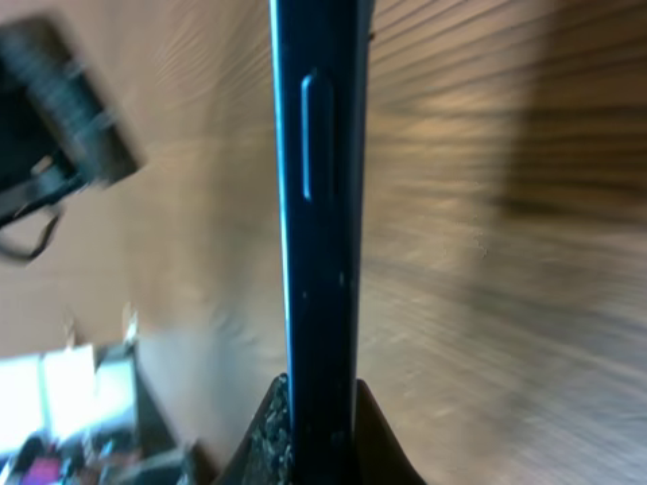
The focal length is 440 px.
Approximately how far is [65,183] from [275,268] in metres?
0.149

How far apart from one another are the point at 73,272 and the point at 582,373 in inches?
34.37

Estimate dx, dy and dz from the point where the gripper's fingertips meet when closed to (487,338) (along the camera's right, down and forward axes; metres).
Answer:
(0.061, 0.003, 0.072)

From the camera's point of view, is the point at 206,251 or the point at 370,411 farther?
the point at 206,251

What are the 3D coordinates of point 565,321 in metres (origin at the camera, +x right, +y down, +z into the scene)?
(0.079, 0.026, 0.140)

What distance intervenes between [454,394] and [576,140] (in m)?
0.111

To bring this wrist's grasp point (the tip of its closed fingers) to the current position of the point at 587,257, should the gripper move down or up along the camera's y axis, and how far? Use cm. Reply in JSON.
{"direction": "up", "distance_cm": 3.0}

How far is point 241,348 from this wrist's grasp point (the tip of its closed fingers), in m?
0.308

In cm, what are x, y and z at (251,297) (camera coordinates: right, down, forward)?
(-5.9, 4.4, 35.9)

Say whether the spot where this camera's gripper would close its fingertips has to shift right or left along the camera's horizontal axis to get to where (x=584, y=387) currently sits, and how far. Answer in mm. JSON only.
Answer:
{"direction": "right", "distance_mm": 81}

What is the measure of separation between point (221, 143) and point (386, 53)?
217 mm

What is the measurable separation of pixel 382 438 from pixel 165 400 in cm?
72.0

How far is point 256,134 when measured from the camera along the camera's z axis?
0.320 meters

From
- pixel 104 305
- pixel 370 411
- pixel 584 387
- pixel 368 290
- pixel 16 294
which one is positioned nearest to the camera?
pixel 370 411

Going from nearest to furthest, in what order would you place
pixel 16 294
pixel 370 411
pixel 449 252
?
pixel 370 411
pixel 449 252
pixel 16 294

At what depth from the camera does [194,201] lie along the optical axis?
462mm

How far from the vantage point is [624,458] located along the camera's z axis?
12.9cm

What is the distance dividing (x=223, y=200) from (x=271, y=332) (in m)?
0.131

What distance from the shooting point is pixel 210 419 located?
49.1 centimetres

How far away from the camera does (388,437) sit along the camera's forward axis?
0.216ft

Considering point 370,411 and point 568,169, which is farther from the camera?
point 568,169

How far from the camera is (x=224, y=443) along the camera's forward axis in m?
0.456

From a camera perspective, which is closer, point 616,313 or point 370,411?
point 370,411

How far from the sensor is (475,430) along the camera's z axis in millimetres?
176

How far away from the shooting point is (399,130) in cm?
19.6

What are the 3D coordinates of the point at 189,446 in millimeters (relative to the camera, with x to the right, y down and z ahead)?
(-177, 270, 582)

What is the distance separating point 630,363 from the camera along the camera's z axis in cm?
12.5
